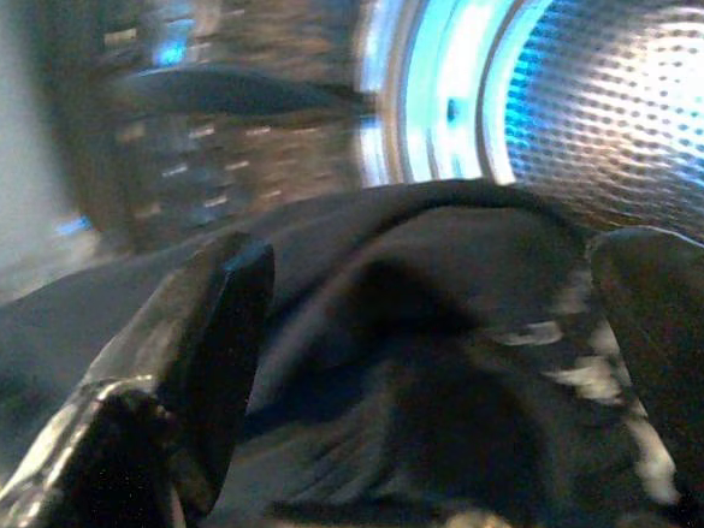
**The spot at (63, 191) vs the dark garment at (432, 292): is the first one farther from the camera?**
yes

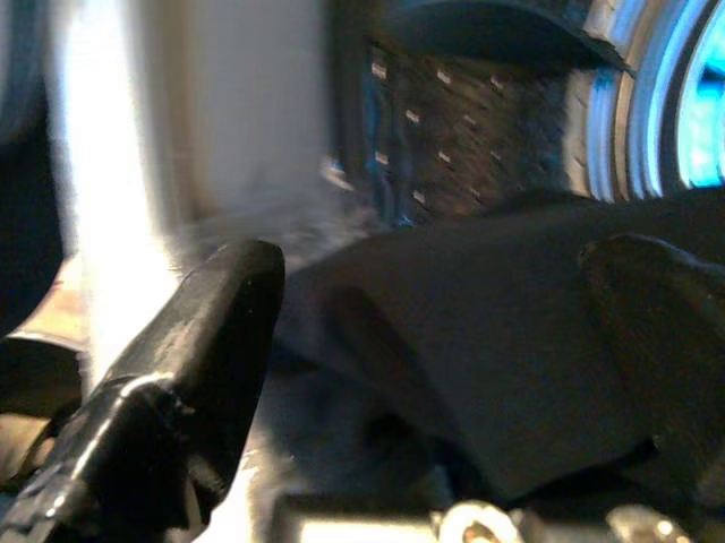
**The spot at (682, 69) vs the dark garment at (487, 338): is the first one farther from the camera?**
yes

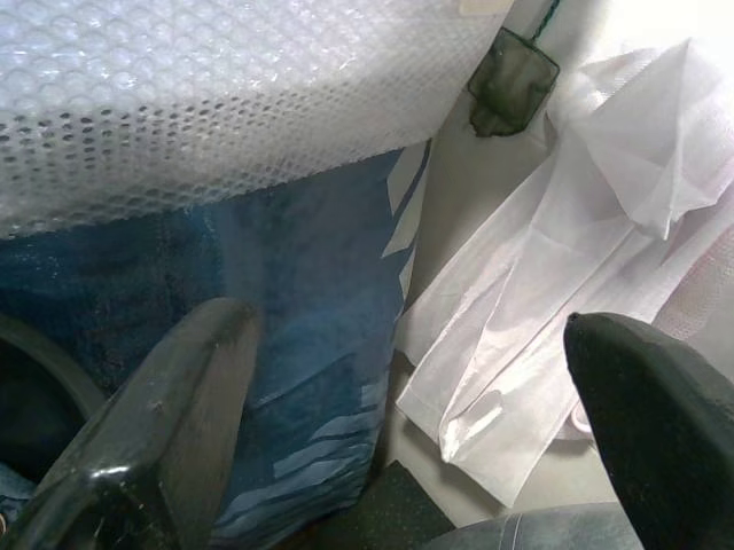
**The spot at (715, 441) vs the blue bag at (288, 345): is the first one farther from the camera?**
no

